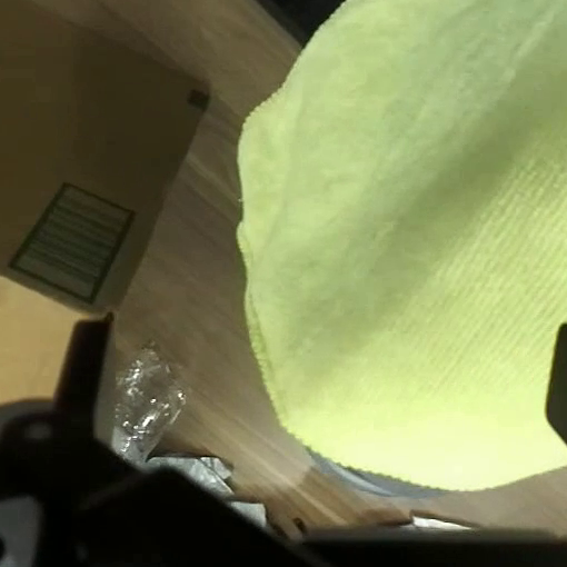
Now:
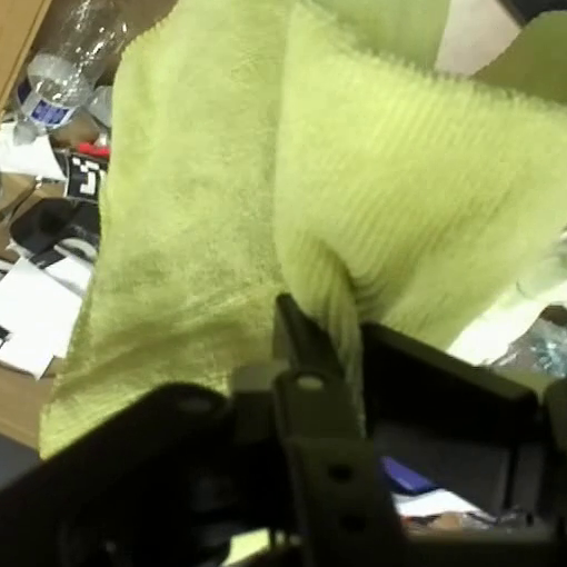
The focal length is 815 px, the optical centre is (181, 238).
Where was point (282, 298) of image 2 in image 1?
moved
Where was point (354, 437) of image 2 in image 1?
on the gripper
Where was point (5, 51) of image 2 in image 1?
hidden
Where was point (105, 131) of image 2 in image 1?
hidden
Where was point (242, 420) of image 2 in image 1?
on the gripper
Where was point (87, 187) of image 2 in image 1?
out of view
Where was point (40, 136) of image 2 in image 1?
hidden
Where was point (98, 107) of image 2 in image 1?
hidden
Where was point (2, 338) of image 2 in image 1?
out of view
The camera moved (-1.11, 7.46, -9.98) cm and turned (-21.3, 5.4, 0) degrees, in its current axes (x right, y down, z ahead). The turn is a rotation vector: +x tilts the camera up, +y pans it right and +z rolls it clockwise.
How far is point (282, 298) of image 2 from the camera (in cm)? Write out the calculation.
Same point in image 1: it moved, so can't triangulate
Depth by eye: about 16.2 cm
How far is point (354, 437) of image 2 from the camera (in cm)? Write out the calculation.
Same point in image 1: it moves with the camera, so can't triangulate
Depth by eye: about 10.6 cm
